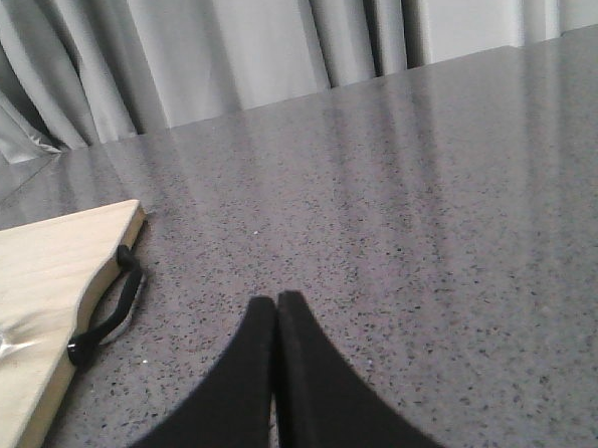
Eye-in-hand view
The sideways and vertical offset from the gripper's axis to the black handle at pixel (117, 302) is 102 millimetres to the left and 103 millimetres down.
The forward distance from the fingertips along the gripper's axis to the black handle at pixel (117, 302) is 174 millimetres.
